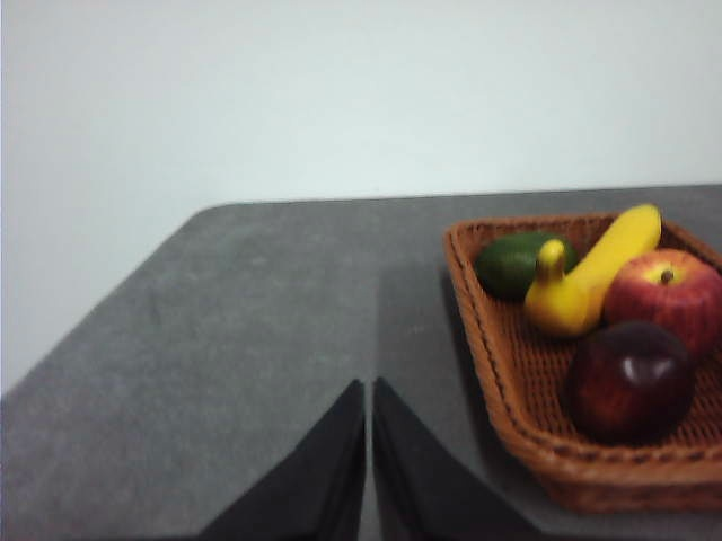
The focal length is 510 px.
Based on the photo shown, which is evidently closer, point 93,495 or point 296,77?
point 93,495

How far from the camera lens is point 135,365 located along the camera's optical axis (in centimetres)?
39.1

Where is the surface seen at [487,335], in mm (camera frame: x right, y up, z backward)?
(69, -38, -300)

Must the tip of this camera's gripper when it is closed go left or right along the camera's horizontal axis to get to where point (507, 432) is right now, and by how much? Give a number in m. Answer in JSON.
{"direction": "right", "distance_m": 0.060}

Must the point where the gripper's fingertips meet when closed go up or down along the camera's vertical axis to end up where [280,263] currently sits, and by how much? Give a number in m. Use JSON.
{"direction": "up", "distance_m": 0.038}

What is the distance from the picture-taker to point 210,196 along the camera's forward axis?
74.0 centimetres

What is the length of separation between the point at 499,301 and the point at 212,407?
23.9 cm

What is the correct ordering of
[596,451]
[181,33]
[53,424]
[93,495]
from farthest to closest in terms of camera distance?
[181,33], [53,424], [93,495], [596,451]

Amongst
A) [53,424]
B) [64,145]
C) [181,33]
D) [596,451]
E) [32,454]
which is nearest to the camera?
[596,451]

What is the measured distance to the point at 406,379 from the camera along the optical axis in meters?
0.360

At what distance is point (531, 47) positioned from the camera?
64.9 centimetres

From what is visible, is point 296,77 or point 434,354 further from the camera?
point 296,77

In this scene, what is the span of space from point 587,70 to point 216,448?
0.628 m

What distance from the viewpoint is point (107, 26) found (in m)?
0.647

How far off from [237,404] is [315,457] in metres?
0.276

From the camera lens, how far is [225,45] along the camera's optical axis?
2.152 feet

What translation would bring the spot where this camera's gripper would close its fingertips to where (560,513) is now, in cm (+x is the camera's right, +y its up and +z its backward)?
(9.4, -9.1, -13.3)

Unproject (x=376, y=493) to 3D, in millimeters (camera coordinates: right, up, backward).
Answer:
(3, -118, -272)

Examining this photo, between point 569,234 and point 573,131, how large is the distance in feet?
1.004

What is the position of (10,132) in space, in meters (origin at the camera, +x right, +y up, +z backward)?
(-0.487, 0.189, -0.697)

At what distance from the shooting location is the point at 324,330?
1.388ft

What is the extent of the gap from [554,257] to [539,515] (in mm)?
140

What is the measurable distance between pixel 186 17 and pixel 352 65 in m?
0.214

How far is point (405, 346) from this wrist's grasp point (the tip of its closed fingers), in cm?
27.7

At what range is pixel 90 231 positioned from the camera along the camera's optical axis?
2.486 ft

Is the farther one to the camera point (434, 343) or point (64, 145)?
point (64, 145)

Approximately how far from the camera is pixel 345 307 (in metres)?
0.457
